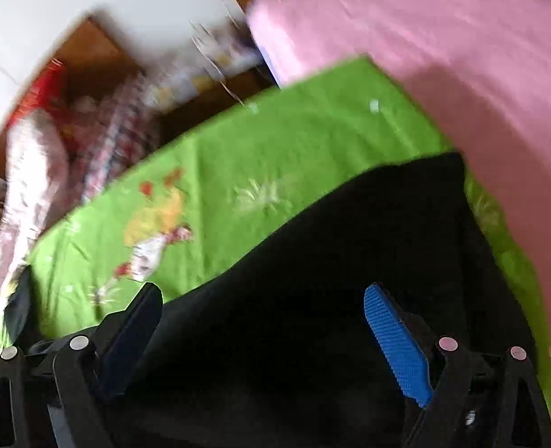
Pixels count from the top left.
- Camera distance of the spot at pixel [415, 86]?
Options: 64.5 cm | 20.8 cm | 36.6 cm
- 36.6 cm
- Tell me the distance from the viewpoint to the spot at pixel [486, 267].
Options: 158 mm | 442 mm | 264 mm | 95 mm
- 158 mm
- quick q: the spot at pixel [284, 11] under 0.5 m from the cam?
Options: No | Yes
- No
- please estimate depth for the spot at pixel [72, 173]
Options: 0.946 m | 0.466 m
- 0.946 m
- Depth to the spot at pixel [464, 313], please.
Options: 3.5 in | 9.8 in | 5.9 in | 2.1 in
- 5.9 in
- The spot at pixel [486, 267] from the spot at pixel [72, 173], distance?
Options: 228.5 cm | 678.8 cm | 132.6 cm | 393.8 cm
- 132.6 cm
